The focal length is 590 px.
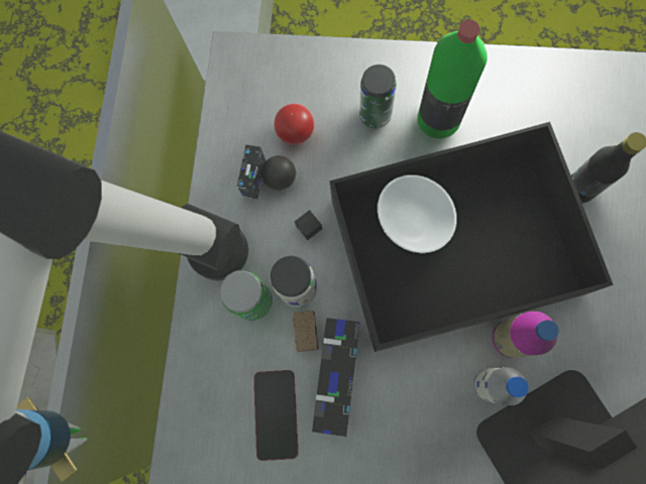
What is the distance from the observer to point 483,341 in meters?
1.079

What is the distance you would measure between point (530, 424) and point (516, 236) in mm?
337

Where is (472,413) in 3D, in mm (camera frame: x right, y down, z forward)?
(266, 305, 1052)

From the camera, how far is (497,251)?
3.645ft

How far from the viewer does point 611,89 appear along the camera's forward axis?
117.4 centimetres

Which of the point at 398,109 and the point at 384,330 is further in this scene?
the point at 398,109

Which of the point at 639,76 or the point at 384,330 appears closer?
the point at 384,330

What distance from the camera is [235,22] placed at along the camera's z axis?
6.628ft

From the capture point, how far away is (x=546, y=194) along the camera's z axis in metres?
1.123

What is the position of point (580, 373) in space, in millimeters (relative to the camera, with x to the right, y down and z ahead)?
(455, 232, 1049)

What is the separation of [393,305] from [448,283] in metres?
0.110

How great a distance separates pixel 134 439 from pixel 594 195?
1.003m

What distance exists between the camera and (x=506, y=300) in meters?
1.090

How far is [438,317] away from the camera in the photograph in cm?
109.0

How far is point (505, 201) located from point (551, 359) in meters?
0.302

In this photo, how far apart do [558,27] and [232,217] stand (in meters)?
1.650

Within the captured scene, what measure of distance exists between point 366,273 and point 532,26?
1.546 m

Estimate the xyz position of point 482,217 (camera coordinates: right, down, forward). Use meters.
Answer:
(0.303, -0.047, 1.127)

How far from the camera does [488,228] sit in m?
1.122

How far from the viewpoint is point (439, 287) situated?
3.614 ft
